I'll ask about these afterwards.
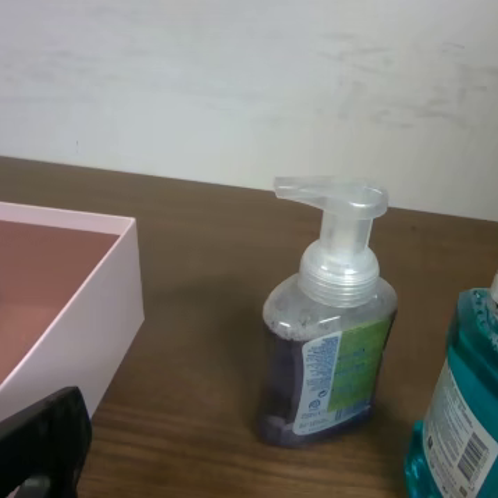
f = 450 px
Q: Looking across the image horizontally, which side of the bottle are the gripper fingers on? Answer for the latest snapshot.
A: Left.
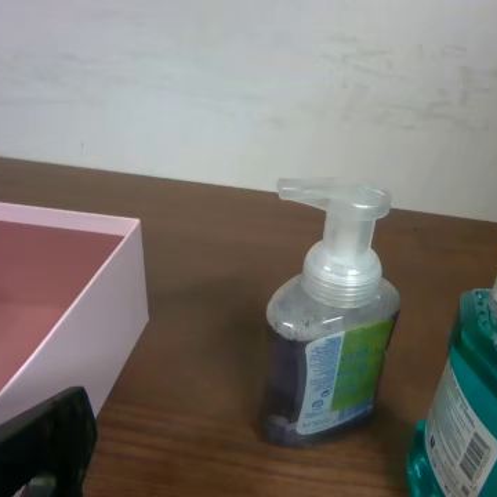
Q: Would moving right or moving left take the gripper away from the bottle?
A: Left.
